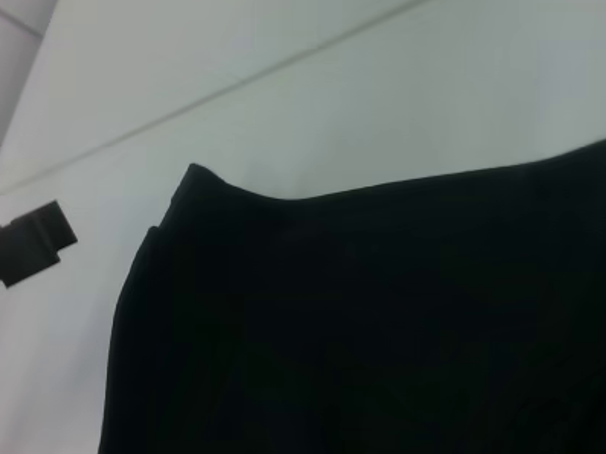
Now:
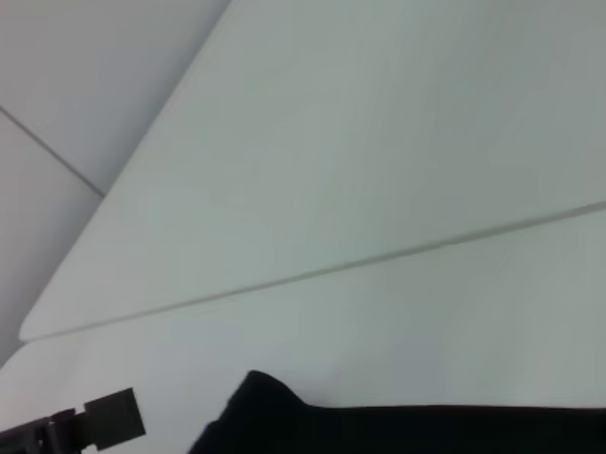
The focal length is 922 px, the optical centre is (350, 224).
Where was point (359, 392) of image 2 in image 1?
[311, 189]
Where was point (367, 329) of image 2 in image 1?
[312, 128]
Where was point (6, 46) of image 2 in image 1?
out of view
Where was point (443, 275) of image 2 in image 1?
[379, 62]
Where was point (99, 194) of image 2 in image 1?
[38, 36]
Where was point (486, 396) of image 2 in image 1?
[428, 172]
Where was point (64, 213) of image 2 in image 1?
[7, 62]
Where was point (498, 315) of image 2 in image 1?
[434, 92]
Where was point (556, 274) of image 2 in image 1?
[486, 40]
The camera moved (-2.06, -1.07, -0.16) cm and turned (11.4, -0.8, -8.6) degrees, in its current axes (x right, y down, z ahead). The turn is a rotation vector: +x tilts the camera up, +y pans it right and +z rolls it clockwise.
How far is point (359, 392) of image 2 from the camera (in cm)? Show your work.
Match in image 1: (311, 189)
Lens distortion: small
Corrected for the turn = (311, 189) rotated by (-11.4, 0.8, 8.6) degrees = (315, 368)
Parallax in x = 315 - 359 = -44 px
Pixels from centre = 315 - 350 = -35 px
Depth = (focal length * move right - pixels from centre * move ahead) / parallax = (922 * (-2.06) - (-35) * (-0.16)) / (-44) = (-1899.32 - 5.6) / (-44) = -1904.92 / (-44) = 43.3 cm
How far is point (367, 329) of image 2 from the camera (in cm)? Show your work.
Match in image 1: (312, 128)
Lens distortion: small
Corrected for the turn = (312, 128) rotated by (-11.4, 0.8, 8.6) degrees = (326, 308)
Parallax in x = 326 - 367 = -41 px
Pixels from centre = 326 - 350 = -24 px
Depth = (focal length * move right - pixels from centre * move ahead) / parallax = (922 * (-2.06) - (-24) * (-0.16)) / (-41) = (-1899.32 - 3.84) / (-41) = -1903.16 / (-41) = 46.4 cm
